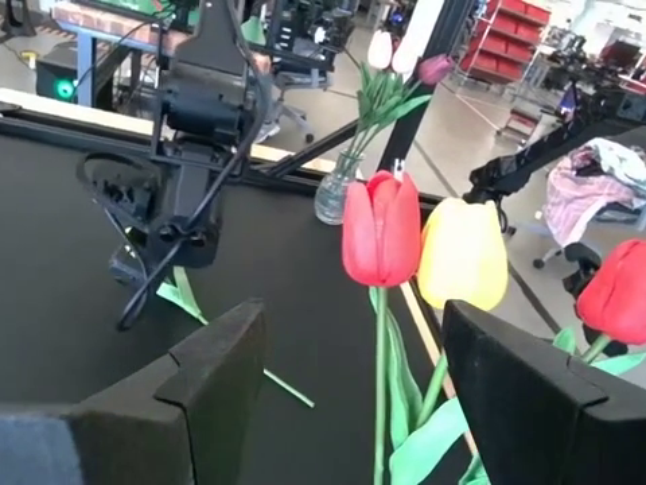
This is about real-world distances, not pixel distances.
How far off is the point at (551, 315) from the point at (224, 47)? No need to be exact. Around 243 centimeters.
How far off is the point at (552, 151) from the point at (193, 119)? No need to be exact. Around 70 centimeters.
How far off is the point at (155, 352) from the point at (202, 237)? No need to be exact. Around 17 centimeters.
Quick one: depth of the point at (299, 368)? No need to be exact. About 50 centimeters from the camera.
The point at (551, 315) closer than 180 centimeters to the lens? nope
